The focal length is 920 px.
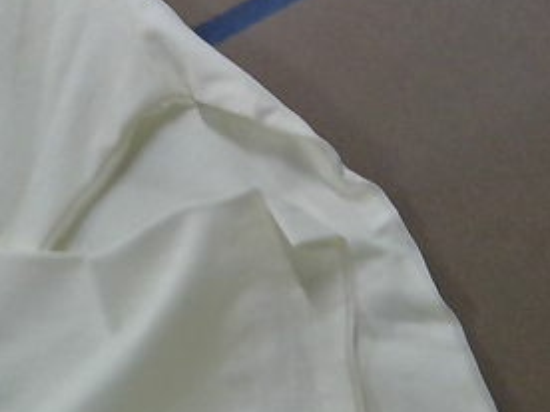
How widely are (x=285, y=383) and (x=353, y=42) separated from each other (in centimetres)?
11.5

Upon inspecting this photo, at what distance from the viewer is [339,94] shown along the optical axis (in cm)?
31.0

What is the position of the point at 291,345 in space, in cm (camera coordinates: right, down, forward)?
(0.5, 4.3, 29.1)

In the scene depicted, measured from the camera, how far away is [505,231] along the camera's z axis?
0.286 metres

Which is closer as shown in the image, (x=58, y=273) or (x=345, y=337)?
(x=345, y=337)

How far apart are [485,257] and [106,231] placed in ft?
0.413

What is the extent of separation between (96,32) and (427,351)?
16.2cm

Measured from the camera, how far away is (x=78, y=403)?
0.303 meters

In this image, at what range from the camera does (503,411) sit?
0.905 feet

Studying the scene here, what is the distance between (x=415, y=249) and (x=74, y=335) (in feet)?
0.381

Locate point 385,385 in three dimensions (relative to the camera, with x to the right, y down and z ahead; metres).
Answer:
(0.033, 0.053, 0.284)

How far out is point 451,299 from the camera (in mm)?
286

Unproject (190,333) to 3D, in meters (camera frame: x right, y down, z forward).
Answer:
(-0.026, 0.039, 0.292)

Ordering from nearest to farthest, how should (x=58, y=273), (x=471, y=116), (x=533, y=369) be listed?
(x=533, y=369)
(x=471, y=116)
(x=58, y=273)

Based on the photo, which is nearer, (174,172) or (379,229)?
(379,229)

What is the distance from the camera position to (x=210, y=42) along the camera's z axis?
32.8cm

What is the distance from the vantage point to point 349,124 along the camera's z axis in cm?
30.7

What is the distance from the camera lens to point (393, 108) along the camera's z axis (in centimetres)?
30.4

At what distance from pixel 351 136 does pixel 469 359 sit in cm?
7.9

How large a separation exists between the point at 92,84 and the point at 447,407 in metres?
0.163

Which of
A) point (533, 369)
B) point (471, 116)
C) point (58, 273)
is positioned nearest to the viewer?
point (533, 369)

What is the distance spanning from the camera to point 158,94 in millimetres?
319
